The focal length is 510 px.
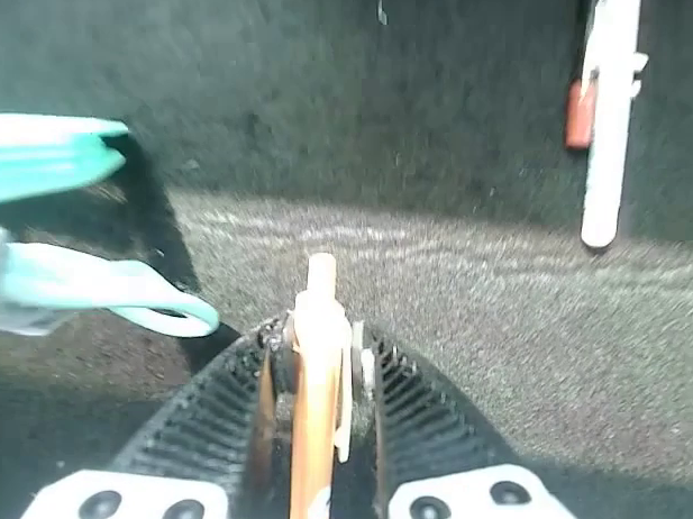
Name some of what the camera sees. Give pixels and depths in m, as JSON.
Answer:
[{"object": "pouch", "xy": [40, 163], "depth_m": 0.176}, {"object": "orange pencil", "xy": [315, 381], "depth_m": 0.127}]

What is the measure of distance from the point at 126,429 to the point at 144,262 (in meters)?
0.072

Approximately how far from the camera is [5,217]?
0.216m

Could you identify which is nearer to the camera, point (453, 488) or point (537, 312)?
point (453, 488)

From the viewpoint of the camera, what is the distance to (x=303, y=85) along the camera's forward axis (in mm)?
202

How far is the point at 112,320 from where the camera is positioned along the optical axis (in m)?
0.216

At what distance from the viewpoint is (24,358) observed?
21.9 cm

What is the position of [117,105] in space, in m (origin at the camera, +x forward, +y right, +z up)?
(0.208, -0.092, 0.062)

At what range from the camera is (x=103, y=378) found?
218 millimetres

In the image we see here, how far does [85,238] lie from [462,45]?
0.561ft

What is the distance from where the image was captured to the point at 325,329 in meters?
0.129

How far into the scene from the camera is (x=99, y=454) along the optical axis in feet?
0.719

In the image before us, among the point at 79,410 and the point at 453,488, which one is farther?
the point at 79,410

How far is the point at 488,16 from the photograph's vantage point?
0.195 metres

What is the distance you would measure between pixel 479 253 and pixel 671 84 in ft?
0.321

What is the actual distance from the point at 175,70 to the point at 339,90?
0.066 m

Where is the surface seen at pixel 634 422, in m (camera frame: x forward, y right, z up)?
(0.204, 0.117, -0.067)

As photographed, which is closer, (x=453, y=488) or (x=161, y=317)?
(x=453, y=488)
